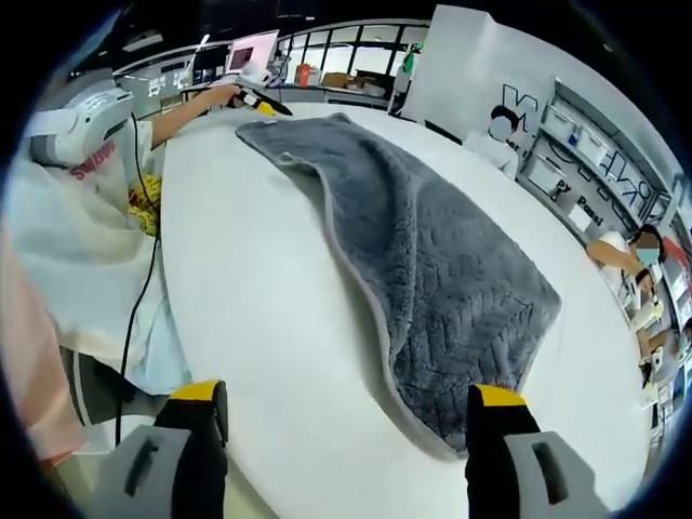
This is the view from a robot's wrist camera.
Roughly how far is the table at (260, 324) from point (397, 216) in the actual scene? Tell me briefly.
Measured point to point, the table at (260, 324) and point (397, 216) are 163 mm apart.
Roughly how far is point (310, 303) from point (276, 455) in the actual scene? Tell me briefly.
Measured point to point, point (310, 303) and point (276, 455) are 111 mm apart.
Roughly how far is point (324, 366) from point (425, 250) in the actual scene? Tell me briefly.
Measured point to point, point (324, 366) and point (425, 250) are 153 mm apart.
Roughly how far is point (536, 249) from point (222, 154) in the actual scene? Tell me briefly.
Measured point to point, point (536, 249) and point (222, 154) are 633 mm apart.
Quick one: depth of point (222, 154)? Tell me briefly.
The range from the camera to point (222, 154) is 320 mm.
